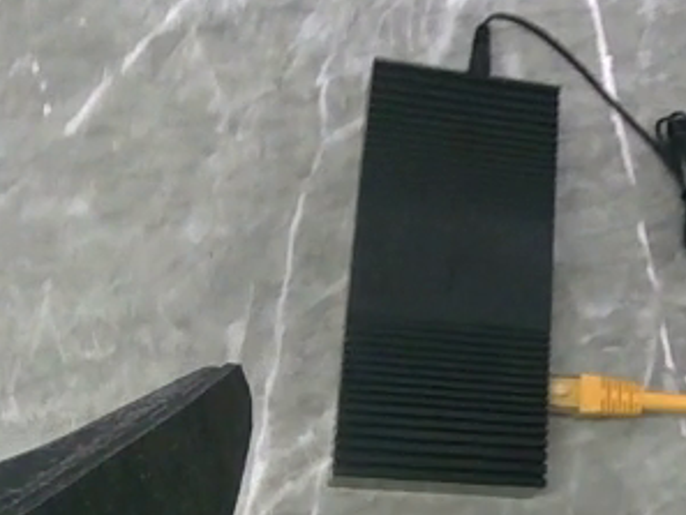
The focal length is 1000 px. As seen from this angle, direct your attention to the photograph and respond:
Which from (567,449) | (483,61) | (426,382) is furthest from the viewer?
(483,61)

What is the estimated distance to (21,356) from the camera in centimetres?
33.5

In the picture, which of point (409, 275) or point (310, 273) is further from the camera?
point (310, 273)

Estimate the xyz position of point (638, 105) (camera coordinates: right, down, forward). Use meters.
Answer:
(0.114, -0.059, 0.373)

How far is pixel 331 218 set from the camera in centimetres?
35.3

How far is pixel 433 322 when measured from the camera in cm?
31.7

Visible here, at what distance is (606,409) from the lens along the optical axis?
1.045 ft

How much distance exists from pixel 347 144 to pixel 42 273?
0.350ft

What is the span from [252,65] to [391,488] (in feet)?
0.514

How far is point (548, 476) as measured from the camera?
0.329 metres

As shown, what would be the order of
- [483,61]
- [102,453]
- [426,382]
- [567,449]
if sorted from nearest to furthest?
[102,453] < [426,382] < [567,449] < [483,61]

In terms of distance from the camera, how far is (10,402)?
0.331m

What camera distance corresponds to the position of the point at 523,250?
325mm

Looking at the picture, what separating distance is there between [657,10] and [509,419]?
0.186 metres

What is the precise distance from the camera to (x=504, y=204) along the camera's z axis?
33.0 cm

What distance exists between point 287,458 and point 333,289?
58mm

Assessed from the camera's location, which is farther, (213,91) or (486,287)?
(213,91)

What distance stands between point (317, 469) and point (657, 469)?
11.5 centimetres

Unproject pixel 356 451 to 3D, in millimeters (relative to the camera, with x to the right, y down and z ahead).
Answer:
(5, 58, 303)

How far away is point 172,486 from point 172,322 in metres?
0.215

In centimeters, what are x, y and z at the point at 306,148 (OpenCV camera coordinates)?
(-1.1, -3.8, 36.1)

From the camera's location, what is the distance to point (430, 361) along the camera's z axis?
1.028 ft

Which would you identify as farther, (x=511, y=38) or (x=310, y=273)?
(x=511, y=38)
